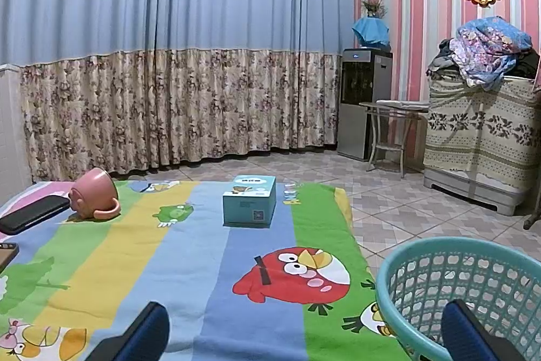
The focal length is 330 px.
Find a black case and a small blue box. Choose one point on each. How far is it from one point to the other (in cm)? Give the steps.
Black case: at (32, 214), depth ≈ 45.9 cm
Small blue box: at (250, 202), depth ≈ 48.7 cm
Difference in the image plane ≈ 41.6 cm
Depth difference = 48.7 − 45.9 = 2.8 cm
Distance = √(difference in the image plane² + depth difference²) = √(41.6² + 2.8²) = 41.7 cm
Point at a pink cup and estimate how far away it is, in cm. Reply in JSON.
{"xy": [94, 188], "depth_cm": 47.9}
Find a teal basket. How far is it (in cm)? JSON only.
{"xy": [481, 283], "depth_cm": 42.3}
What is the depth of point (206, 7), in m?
2.243
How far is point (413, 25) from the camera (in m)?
2.554
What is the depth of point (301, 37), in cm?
278.7
